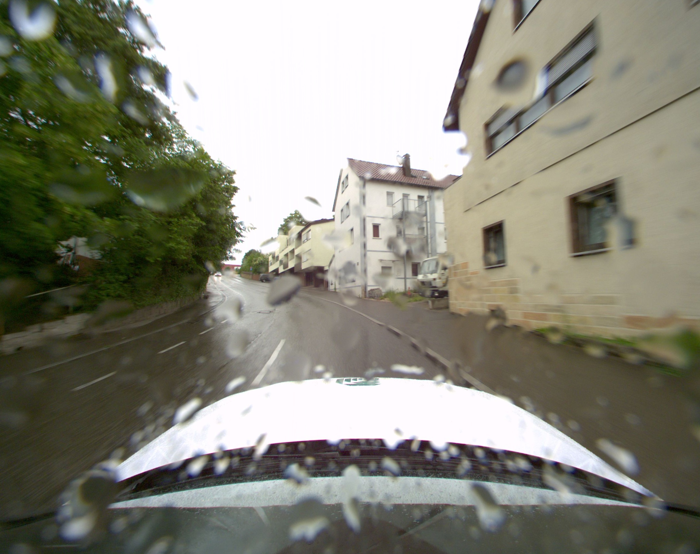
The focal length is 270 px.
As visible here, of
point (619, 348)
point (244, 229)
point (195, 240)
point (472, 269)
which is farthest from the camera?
point (244, 229)

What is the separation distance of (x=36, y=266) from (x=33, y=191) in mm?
5590

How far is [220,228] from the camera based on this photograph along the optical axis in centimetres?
1422

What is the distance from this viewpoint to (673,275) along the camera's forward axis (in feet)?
12.7

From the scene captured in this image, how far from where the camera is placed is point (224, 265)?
21.3 meters

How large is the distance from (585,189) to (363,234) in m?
15.0

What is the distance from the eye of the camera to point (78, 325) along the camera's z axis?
768cm

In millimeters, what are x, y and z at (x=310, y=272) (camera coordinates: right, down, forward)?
(-6239, -753, 41796)

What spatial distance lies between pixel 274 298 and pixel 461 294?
50.6ft

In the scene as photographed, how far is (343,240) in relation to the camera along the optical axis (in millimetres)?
23666

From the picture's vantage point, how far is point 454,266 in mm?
9477

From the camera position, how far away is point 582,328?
515cm

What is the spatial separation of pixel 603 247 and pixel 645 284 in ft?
3.21

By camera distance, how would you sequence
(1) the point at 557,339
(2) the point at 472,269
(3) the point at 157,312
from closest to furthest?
(1) the point at 557,339, (2) the point at 472,269, (3) the point at 157,312

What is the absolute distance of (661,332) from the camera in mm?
3994

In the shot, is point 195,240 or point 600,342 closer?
point 600,342

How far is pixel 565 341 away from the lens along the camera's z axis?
17.0ft

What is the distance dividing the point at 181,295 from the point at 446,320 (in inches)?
535

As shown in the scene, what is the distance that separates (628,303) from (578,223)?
1761mm

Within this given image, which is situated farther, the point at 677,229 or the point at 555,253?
the point at 555,253

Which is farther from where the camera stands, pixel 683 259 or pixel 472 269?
pixel 472 269

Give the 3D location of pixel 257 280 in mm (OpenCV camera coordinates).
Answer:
(-23735, 818, 68620)

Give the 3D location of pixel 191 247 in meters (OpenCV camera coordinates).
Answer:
(-6.96, -1.27, 11.74)
